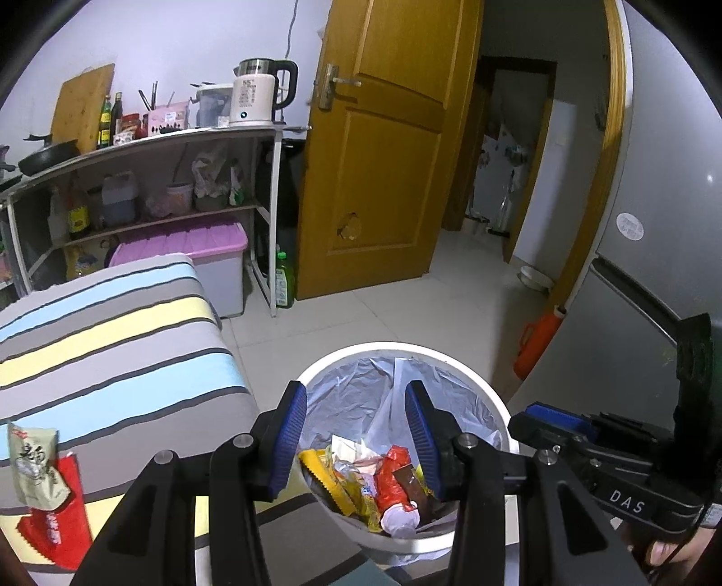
Question: Determine whether the point at (235, 180) or the point at (439, 186) is closer to the camera.
Answer: point at (235, 180)

Question: Range to the point at (356, 134), in centimeters? Digits only.
Answer: 88.7

Question: depth from camera for the point at (335, 135)
(in centimeters) Digits only.
Answer: 84.9

Question: Estimate the distance from the camera to the point at (302, 336). (in centimeters) Digits only.
Answer: 103.9

Question: How far into the scene is the point at (276, 417), counting from the camera, in centimeters? Digits only.
Answer: 9.2

